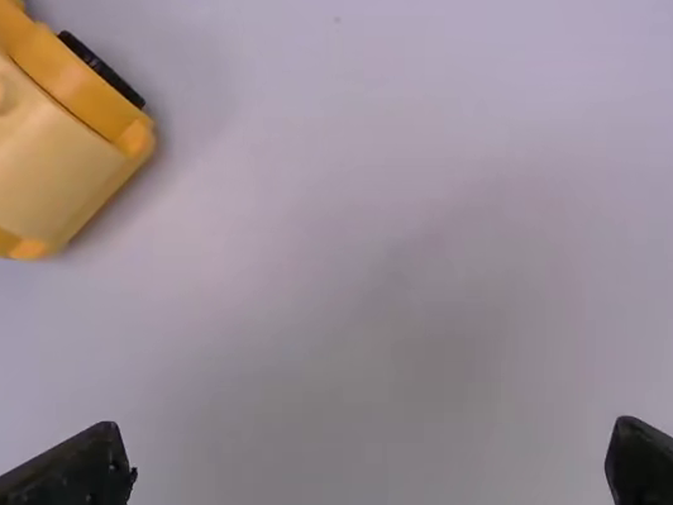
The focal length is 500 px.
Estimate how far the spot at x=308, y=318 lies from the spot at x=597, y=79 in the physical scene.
I'd say 12.5 cm.

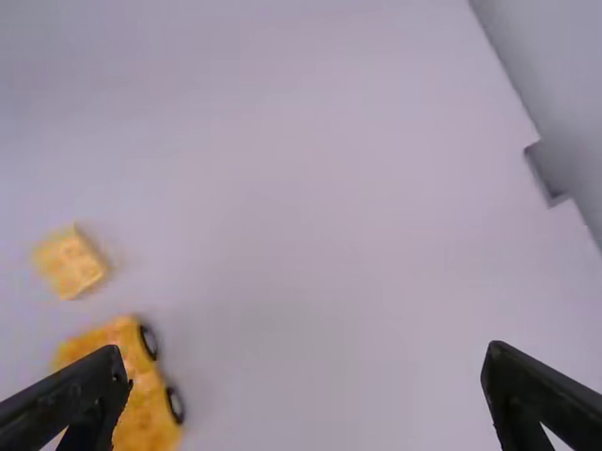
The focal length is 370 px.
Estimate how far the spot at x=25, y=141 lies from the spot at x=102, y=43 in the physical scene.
I'd say 9.8 cm.

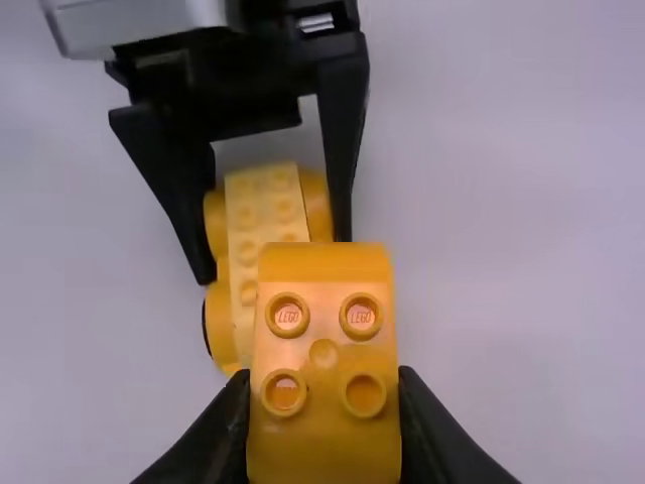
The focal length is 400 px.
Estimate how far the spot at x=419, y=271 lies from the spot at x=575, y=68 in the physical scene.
I'd say 20.6 cm.

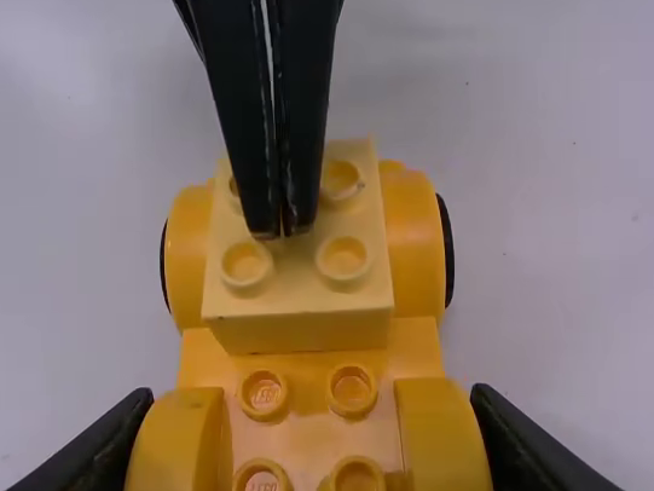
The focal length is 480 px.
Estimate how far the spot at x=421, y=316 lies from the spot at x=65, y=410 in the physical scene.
I'd say 8.7 cm.

